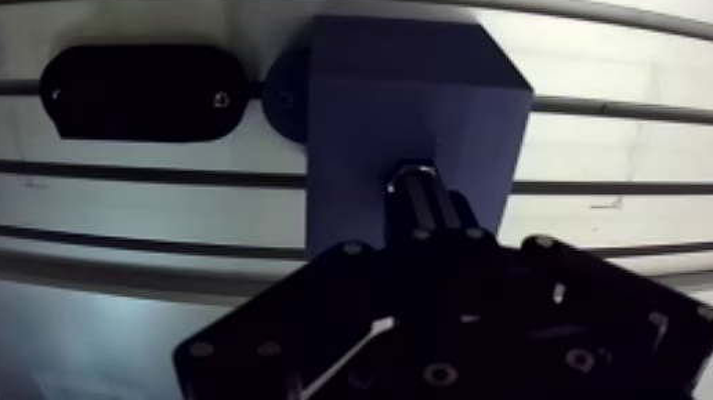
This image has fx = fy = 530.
Q1. Measured side to side, is the black oval holder larger than 0.018 metres? (Y/N)
A1. Y

Q2. Which is the more faraway one, the black oval holder or the blue block?
A2. The black oval holder

Q3. Find the real distance, not the image one, between the blue block at (x=416, y=102) and the black oval holder at (x=138, y=91). Give it in meters. No need to be exact.
A3. 0.13 metres

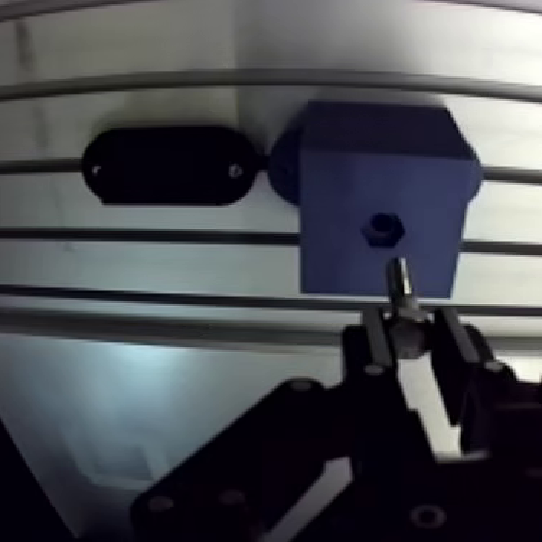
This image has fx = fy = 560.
Q4. Which is the more faraway one, the black oval holder or the blue block?
A4. The black oval holder

Q5. Find the real distance, not the image one, between the black oval holder at (x=167, y=163) and the blue block at (x=384, y=195). Give it in meters. No need to be exact.
A5. 0.13 metres

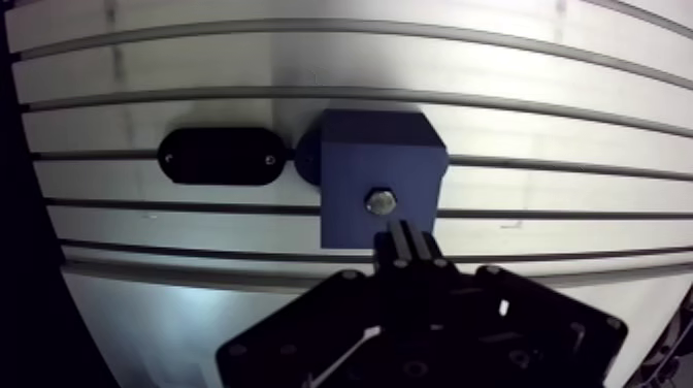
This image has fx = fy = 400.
Q6. Which is the more faraway one, the black oval holder or the blue block?
A6. The black oval holder

Q7. Find the real distance, not the image one, between the black oval holder at (x=221, y=156) and the blue block at (x=356, y=170). Give it in meters. No need to be exact.
A7. 0.11 metres

